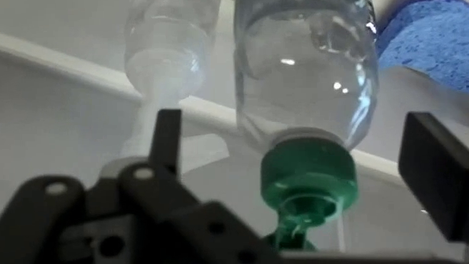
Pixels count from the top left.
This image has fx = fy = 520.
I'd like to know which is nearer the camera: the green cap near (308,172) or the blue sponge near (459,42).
green cap
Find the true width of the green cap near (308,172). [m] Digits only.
0.030
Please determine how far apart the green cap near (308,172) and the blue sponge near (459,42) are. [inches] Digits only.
11.1
